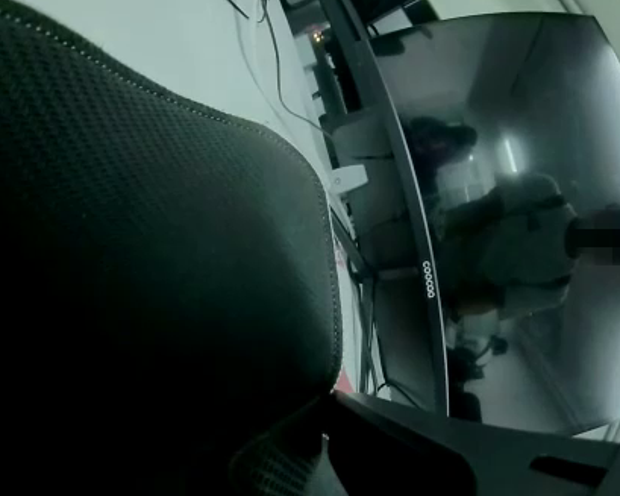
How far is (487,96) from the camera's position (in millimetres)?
193

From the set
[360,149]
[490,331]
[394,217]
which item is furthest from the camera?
[360,149]

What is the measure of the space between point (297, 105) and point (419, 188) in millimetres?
215

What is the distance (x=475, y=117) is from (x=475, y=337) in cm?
25.1

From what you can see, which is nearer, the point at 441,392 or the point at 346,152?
the point at 441,392

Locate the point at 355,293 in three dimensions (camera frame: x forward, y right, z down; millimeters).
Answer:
(344, 70, 69)

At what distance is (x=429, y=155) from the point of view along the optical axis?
0.229 m

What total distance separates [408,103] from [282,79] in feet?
0.554

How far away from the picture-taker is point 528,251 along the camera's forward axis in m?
0.191

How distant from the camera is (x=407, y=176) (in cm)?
24.2

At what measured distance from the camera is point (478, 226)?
214 millimetres

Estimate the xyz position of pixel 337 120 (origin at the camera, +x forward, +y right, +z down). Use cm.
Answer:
(38.9, 4.6, -22.7)

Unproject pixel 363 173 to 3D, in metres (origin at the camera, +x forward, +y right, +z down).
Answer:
(0.369, 0.085, -0.123)

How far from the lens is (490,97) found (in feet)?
0.630

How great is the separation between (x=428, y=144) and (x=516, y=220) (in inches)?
4.96

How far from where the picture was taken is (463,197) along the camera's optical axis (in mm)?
218

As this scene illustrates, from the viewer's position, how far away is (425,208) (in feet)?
0.777

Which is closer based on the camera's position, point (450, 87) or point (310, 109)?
point (450, 87)

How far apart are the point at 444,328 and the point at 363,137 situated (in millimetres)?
312

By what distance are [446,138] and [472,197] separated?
7.0 centimetres

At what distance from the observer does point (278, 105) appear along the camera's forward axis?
0.252 m

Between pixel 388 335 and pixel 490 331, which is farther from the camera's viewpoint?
pixel 388 335

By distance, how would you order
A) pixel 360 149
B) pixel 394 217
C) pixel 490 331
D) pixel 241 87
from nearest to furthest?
1. pixel 241 87
2. pixel 490 331
3. pixel 394 217
4. pixel 360 149
